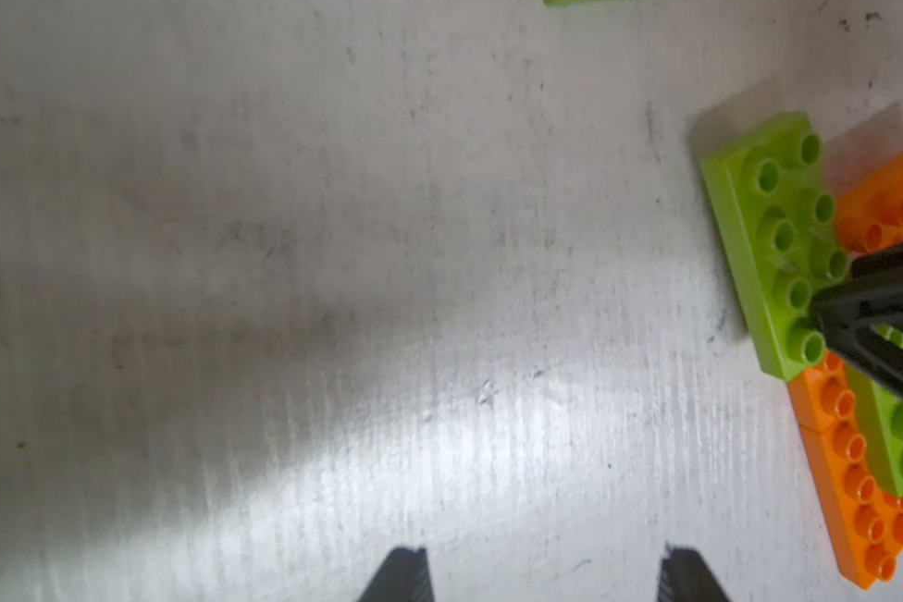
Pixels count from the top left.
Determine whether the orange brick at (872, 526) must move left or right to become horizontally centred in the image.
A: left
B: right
A: left
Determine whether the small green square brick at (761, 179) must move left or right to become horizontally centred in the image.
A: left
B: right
A: left
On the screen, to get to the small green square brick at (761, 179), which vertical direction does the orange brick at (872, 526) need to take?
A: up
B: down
A: up
